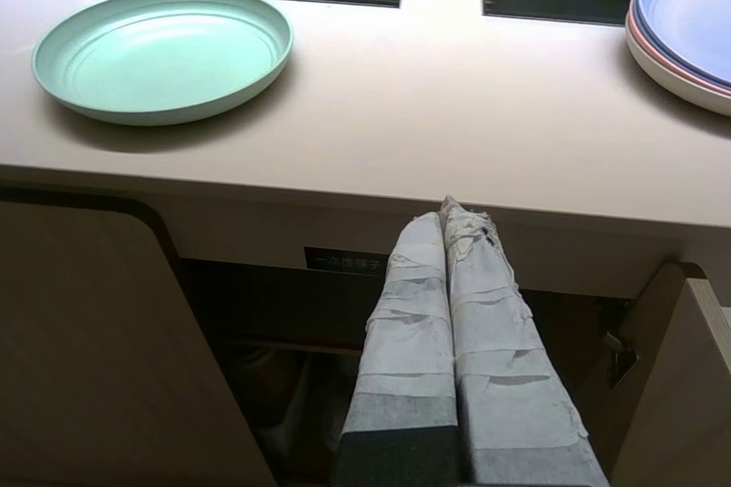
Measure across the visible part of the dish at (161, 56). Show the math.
Actual size ~ 19.2 cm
Opposite edges: (35, 76), (294, 36)
Size in the image = sqrt((294 - 35)**2 + (76 - 36)**2) = 262 px
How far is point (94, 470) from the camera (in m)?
0.914
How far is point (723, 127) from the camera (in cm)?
40.9
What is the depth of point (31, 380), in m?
0.621
